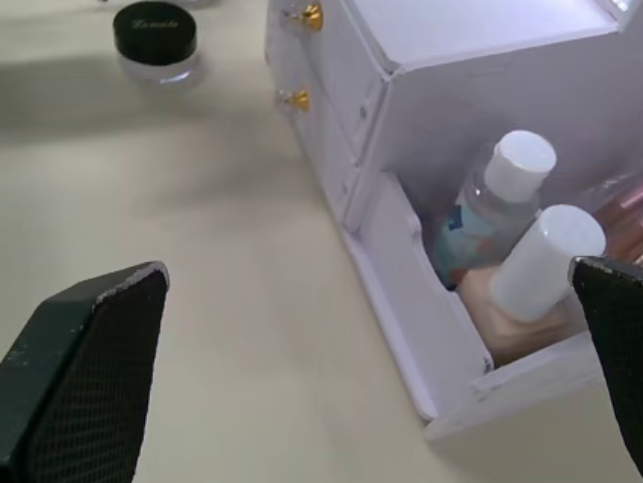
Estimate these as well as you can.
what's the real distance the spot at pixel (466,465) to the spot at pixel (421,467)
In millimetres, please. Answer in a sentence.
The segment joining the spot at pixel (466,465) and the spot at pixel (421,467) has a length of 22 mm.
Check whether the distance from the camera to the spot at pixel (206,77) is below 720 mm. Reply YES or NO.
YES
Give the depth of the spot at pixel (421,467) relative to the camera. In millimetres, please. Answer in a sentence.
The distance from the camera to the spot at pixel (421,467) is 271 mm.
